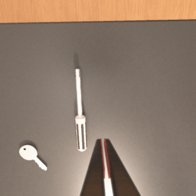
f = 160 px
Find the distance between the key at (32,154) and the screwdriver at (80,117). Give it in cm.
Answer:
9.8
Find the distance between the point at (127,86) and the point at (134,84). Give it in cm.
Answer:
0.9
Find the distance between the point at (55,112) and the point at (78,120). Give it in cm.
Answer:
3.6
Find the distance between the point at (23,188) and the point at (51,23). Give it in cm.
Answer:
25.3
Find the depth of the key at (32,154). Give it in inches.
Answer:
9.0
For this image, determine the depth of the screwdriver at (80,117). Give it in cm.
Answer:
20.5
